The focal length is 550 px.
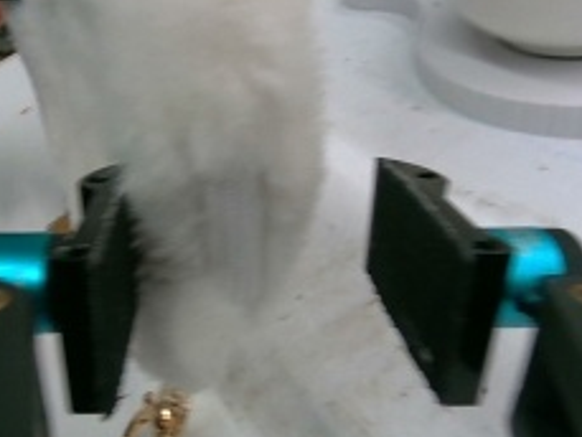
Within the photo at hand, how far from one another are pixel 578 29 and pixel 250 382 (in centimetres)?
18.3

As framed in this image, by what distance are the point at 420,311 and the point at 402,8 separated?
0.966ft

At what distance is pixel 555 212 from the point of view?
8.28 inches

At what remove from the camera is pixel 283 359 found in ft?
0.610

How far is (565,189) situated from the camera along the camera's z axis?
0.218m

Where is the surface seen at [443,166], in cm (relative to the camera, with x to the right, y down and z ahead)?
(6.2, -2.1, 24.1)

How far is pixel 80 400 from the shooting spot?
82mm

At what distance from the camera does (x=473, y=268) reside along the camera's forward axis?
84 mm

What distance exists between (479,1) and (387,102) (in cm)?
6.2

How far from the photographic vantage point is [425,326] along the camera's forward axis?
9.8cm

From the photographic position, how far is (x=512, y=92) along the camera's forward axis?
9.77 inches

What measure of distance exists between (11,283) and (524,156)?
21.2 cm

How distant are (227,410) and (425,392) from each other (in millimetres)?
61

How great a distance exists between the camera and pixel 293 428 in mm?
167

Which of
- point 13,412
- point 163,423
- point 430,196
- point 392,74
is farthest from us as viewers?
point 392,74

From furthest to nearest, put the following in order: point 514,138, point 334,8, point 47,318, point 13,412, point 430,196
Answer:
point 334,8 > point 514,138 > point 430,196 > point 47,318 > point 13,412

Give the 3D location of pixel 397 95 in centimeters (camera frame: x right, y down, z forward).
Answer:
(5.2, -6.2, 29.0)

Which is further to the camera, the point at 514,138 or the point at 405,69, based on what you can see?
the point at 405,69

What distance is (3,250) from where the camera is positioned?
0.273ft

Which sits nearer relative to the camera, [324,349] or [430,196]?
[430,196]

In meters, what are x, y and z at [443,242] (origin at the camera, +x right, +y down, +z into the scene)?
(0.023, 0.004, 0.091)

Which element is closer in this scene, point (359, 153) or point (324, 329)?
point (324, 329)
